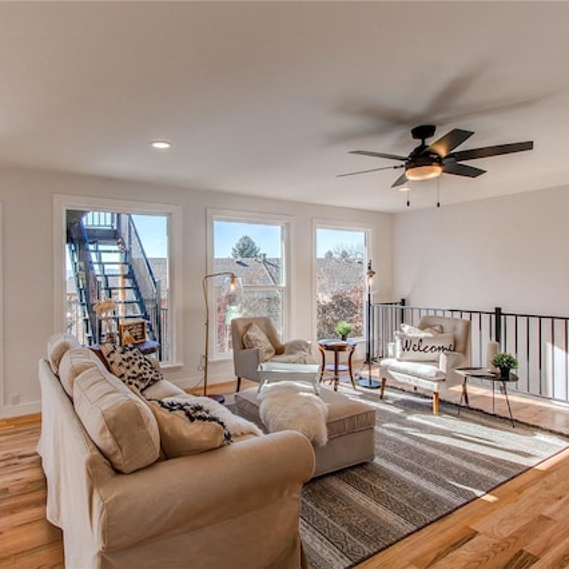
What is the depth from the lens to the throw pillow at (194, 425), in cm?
164.8
